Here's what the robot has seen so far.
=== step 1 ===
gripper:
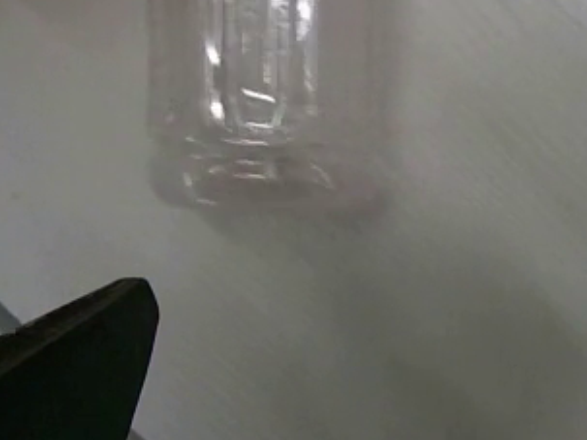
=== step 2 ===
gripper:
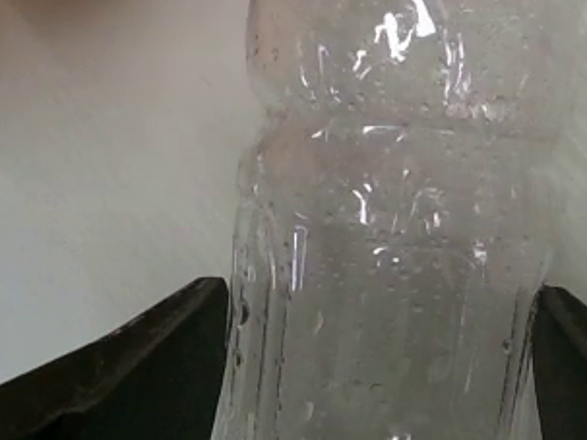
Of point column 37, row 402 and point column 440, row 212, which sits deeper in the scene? point column 440, row 212
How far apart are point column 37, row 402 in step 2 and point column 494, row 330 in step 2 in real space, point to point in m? 0.090
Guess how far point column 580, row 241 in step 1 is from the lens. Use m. 0.225
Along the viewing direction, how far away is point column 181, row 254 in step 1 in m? 0.271
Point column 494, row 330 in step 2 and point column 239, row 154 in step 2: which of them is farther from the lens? point column 239, row 154 in step 2
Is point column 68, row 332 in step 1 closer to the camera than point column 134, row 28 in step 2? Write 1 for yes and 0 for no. 1
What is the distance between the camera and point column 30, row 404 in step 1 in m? 0.110
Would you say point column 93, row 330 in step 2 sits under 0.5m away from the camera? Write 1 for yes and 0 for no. 1
